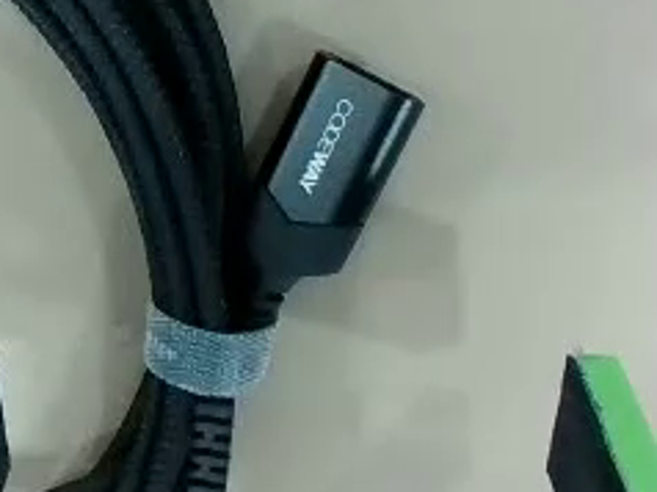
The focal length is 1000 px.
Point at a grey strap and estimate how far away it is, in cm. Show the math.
Location: (200, 352)
Edges: (143, 349), (266, 366)
Span in the image = √((266 - 143)² + (366 - 349)²) = 124 px
Physical span ≈ 1.9 cm
Distance from the camera = focal length · physical span / span in the image = 1000 · 1.9 / 124 = 15.3 cm
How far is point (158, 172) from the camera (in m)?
0.141
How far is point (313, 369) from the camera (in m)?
0.165
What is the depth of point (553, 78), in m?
0.152
